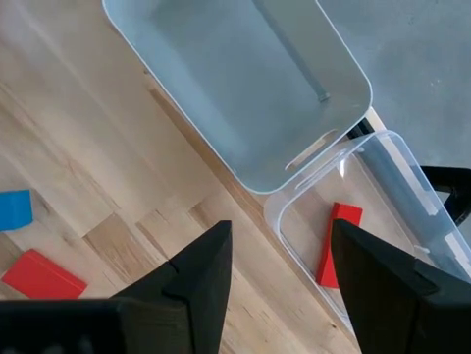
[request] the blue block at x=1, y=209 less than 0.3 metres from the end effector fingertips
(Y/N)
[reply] Y
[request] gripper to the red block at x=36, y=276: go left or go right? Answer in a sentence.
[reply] With respect to the fingers, the red block at x=36, y=276 is located on the left.
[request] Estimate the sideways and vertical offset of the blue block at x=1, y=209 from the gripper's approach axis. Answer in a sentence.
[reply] To line the gripper up with the blue block at x=1, y=209 in its own frame, it should move 0.217 metres left and 0.058 metres down.
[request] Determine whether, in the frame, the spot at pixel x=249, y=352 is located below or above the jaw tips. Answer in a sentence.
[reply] The spot at pixel x=249, y=352 appears below the jaw tips in the frame.
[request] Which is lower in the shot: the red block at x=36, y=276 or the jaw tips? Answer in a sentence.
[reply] In the shot, the red block at x=36, y=276 appears lower than the jaw tips.
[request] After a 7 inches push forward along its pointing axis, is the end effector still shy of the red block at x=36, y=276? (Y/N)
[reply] N
